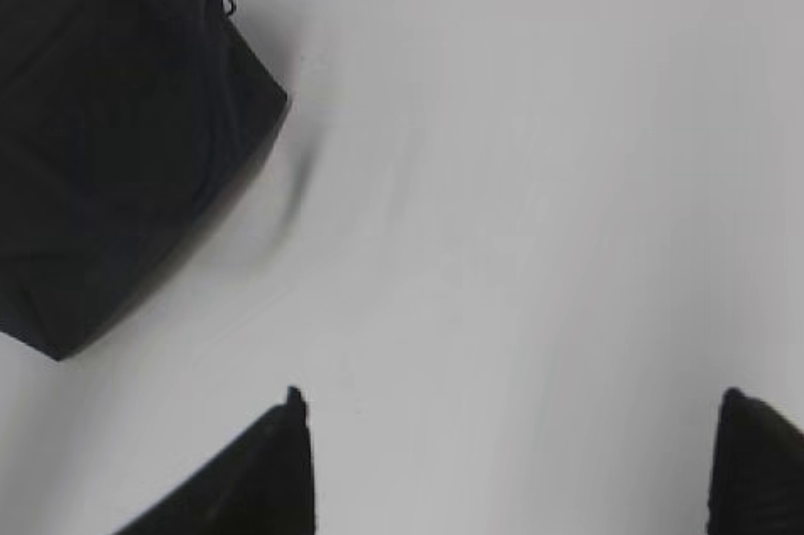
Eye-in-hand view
Quick one: depth of the bag at [124, 98]?
The depth is 42.6 centimetres.
What is the lateral distance, with direction, from the gripper tips to the bag at [124, 98]?
Approximately 19.2 centimetres to the left.
